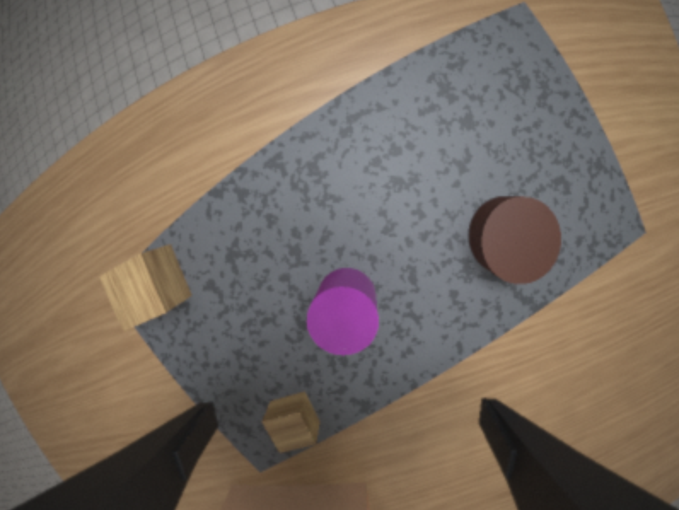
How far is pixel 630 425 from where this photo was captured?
25.4cm

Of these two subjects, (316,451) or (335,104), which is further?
(316,451)

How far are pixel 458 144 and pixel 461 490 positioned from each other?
0.289m

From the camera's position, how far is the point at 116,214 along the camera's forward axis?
0.827ft

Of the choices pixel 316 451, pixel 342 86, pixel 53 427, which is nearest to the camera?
pixel 342 86

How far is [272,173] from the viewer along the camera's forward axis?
240 millimetres

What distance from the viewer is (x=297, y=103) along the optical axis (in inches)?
9.16

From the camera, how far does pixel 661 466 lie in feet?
0.852

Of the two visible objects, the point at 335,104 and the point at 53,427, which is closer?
the point at 335,104

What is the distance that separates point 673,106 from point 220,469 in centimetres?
51.0

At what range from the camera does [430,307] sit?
0.247 meters

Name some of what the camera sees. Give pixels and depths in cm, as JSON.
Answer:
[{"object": "block", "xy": [292, 422], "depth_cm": 23.6}, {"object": "cylinder", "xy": [343, 312], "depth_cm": 19.6}]

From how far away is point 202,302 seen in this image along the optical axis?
0.257 meters

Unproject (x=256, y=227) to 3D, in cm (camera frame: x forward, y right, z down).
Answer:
(24.6, -5.5, -1.9)

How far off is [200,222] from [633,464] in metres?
0.475

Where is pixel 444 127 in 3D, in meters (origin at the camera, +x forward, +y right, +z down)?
(0.228, 0.066, -0.085)

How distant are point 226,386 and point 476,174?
9.39 inches

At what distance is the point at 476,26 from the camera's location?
0.214m
